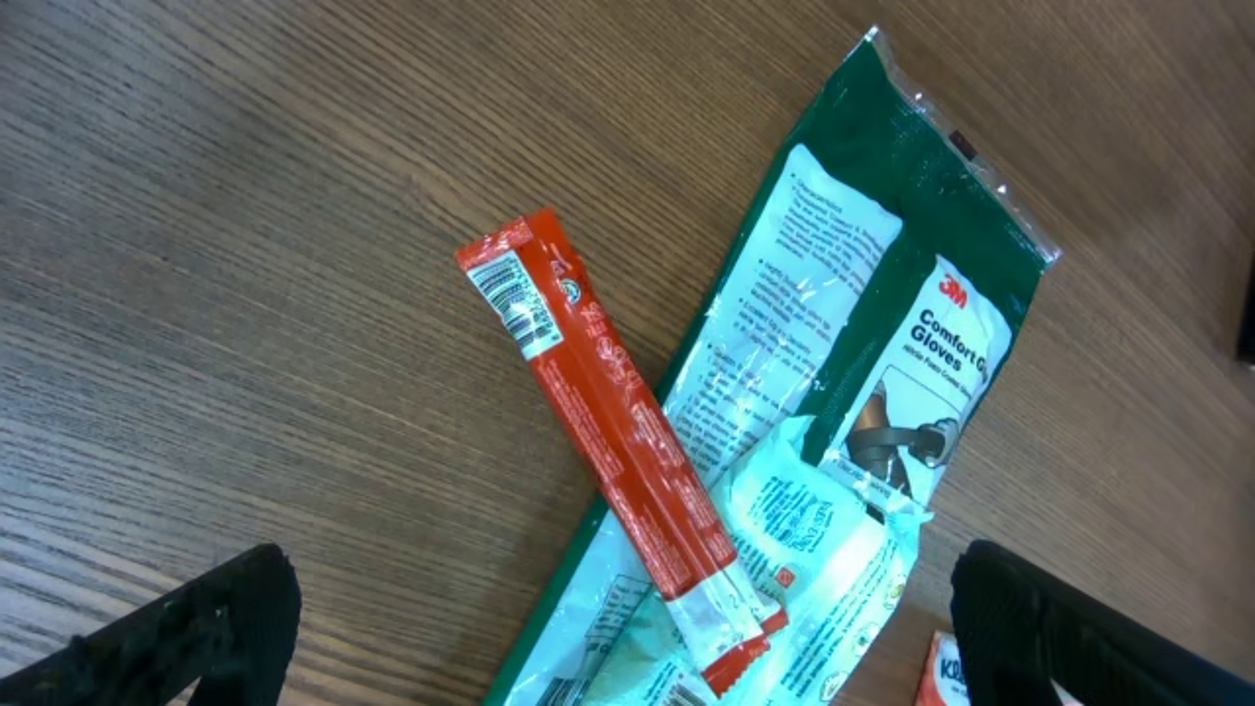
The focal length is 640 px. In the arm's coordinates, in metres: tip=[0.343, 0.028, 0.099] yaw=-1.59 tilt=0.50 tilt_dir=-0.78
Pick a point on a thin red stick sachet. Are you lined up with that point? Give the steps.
Thin red stick sachet: pixel (520, 265)
Spot straight below the gripper: (499, 427)
Offset right in the image ≈ 0.005 m
Offset up in the image ≈ 0.050 m
Image right, in the arm's axes = (cos(yaw), sin(yaw)) = (cos(-1.59), sin(-1.59)) = (-0.019, -1.000)
Image up, in the arm's axes = (-sin(yaw), cos(yaw)) = (1.000, -0.019)
Move = offset right × image right + offset up × image up = 0.005 × (-0.019, -1.000) + 0.050 × (1.000, -0.019) = (0.050, -0.006) m
New position = tip + move = (0.343, 0.028) + (0.050, -0.006) = (0.393, 0.022) m
Distance to move = √(0.050² + (-0.006)²) = 0.050 m
Lined up (within 0.02 m)? 0.050 ≥ 0.02, so no
